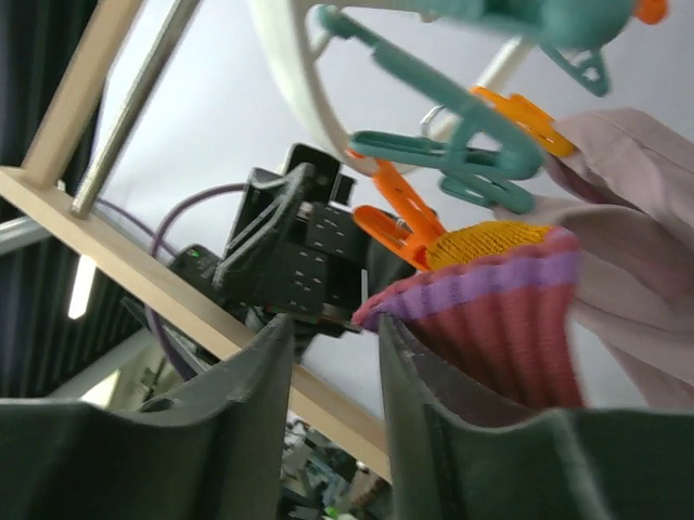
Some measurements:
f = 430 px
Q: Which is farther away in this picture, the point at column 165, row 121 or the sock at column 510, row 326? Answer in JSON.
A: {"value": "point at column 165, row 121"}
Q: depth from camera for the point at column 295, row 372
I need it in metres. Answer in JSON.
A: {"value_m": 0.227}
Q: Report the depth value at the point at column 152, row 216. I need it in metres. Answer in JSON.
A: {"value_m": 0.746}
Q: From the camera's point of view, which is nearer: the point at column 333, row 404 or the point at column 172, row 89? Answer in JSON.
A: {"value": "point at column 333, row 404"}
Q: what is distance of the point at column 245, row 259 to the camera
I need it in metres. Answer in JSON.
A: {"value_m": 0.210}
Q: distance camera the point at column 223, row 25
I need it in metres. Answer in JSON.
A: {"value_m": 0.568}
